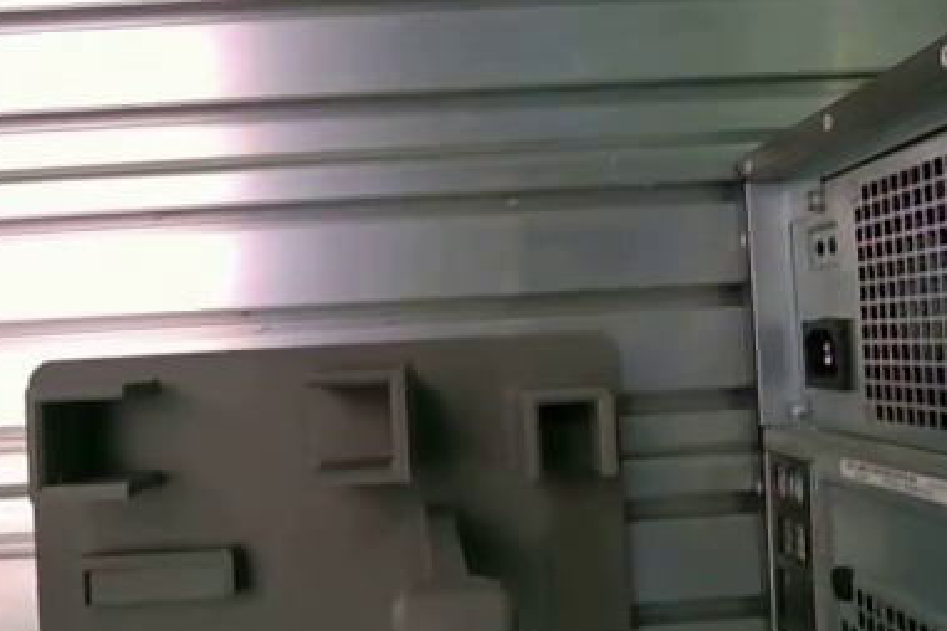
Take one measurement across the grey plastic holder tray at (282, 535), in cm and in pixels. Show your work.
True span ≈ 21.6 cm
Edges: (41, 611), (626, 575)
Span in the image = √((626 − 41)² + (611 − 575)²) = 586 px
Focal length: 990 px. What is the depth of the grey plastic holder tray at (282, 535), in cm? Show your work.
Depth = focal length × true span / span in the image = 990 × 21.6 / 586 = 36.5 cm
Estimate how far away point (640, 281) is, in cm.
37.5
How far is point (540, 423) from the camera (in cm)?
35.7
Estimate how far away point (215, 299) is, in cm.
37.2
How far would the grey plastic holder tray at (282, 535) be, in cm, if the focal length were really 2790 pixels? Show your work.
Depth = focal length × true span / span in the image = 2790 × 21.6 / 586 = 102.8 cm
